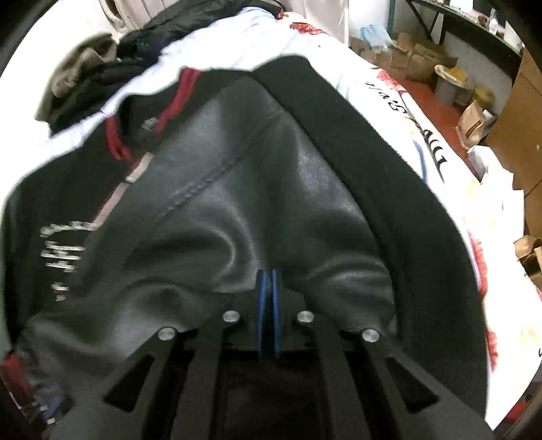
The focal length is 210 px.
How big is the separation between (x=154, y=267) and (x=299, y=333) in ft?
0.38

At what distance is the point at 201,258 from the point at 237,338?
8.2cm

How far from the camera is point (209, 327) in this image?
0.224 feet

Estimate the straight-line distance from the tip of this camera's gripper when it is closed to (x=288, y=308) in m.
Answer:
0.04

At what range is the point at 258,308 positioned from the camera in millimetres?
84

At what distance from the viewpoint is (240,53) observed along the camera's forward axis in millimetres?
317

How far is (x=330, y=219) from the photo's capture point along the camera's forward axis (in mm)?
133

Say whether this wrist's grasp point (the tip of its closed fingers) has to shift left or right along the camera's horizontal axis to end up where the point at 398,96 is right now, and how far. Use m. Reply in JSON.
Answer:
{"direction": "right", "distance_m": 0.263}

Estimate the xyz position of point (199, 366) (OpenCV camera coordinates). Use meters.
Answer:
(-0.021, 0.042, 0.048)

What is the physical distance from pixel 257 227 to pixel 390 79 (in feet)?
1.63

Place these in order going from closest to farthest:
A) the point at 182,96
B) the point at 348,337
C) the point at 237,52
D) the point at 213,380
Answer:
the point at 213,380, the point at 348,337, the point at 182,96, the point at 237,52

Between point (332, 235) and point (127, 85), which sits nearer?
point (332, 235)

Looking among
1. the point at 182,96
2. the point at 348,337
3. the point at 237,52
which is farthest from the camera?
the point at 237,52

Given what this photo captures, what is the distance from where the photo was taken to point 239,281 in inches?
5.23

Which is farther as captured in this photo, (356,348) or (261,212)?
(261,212)

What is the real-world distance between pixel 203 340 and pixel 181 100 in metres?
0.26

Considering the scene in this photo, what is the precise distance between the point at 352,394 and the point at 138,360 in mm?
66

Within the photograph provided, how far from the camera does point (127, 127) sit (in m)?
0.21

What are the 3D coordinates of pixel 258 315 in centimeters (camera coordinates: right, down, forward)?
(-0.5, 3.7, 7.9)

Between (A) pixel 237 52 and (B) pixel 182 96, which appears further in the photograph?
(A) pixel 237 52

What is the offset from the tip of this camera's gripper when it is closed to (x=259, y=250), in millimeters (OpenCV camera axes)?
(-9, -19, 11)

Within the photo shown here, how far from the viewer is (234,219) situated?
5.71 inches

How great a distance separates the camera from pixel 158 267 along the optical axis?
135mm

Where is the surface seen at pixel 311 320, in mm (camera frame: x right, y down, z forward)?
(16, 37, 74)

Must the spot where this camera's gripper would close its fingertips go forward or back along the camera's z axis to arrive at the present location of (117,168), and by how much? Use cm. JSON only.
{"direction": "forward", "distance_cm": 7.7}

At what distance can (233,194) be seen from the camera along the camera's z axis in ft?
0.49

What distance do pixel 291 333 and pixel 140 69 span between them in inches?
25.49
